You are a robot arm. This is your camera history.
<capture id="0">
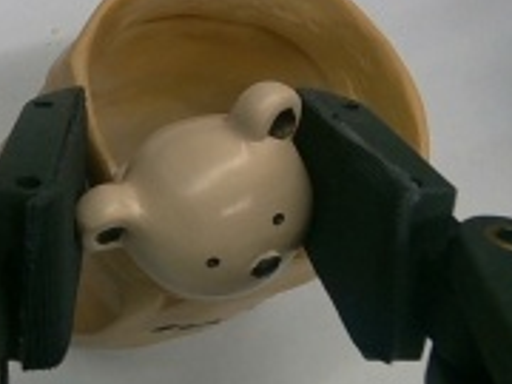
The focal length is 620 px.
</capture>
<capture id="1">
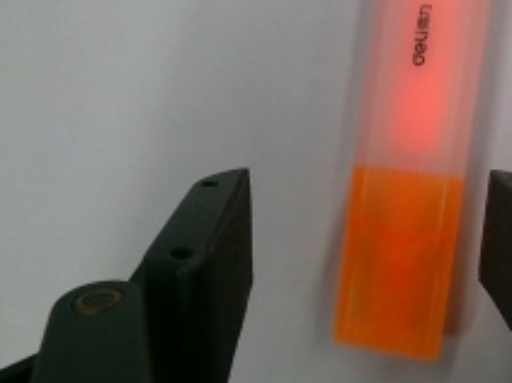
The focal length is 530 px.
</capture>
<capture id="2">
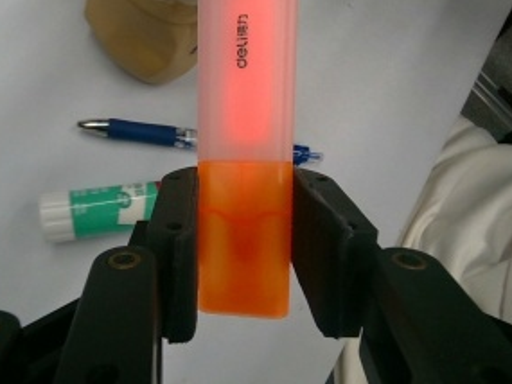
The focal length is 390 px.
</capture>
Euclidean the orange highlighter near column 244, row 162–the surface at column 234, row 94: 0.6 in.
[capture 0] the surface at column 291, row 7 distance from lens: 5.3 in.
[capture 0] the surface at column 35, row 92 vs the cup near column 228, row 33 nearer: The cup near column 228, row 33.
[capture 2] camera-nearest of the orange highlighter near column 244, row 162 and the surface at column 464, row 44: The orange highlighter near column 244, row 162.
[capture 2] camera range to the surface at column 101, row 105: 8.5 in.
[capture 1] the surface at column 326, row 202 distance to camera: 5.1 in.
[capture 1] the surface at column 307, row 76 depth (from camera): 5.1 in.
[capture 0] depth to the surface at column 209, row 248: 2.9 in.
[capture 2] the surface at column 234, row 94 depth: 3.4 in.
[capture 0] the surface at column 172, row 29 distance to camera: 5.3 in.
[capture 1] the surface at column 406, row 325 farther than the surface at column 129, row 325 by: 1.6 in.
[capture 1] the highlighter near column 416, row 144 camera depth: 4.2 in.
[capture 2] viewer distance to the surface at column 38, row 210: 7.6 in.
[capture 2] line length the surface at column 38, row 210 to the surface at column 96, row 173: 1.4 in.
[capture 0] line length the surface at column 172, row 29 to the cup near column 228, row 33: 0.6 in.
